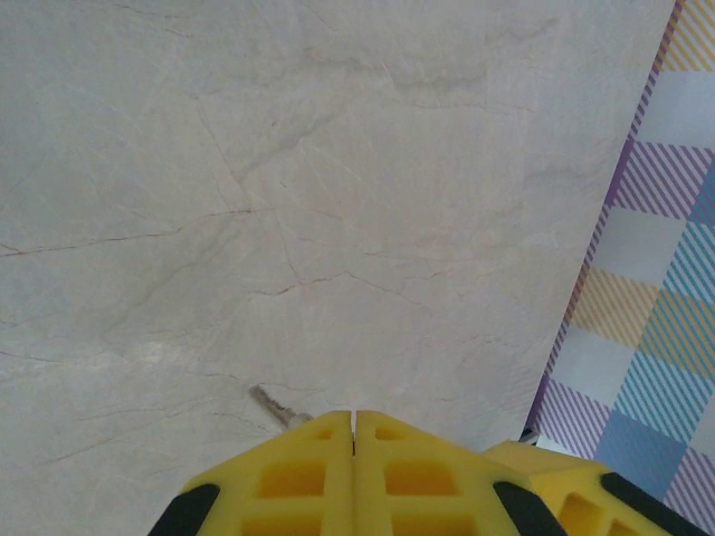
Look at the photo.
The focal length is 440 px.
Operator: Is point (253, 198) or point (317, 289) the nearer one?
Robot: It looks like point (253, 198) is nearer.
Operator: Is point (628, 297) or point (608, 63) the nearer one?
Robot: It looks like point (608, 63) is nearer.
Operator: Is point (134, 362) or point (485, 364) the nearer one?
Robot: It looks like point (134, 362) is nearer.
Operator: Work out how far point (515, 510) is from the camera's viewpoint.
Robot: It's roughly 56 millimeters from the lens.
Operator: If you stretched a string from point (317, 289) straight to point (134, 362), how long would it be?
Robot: The distance is about 108 millimeters.
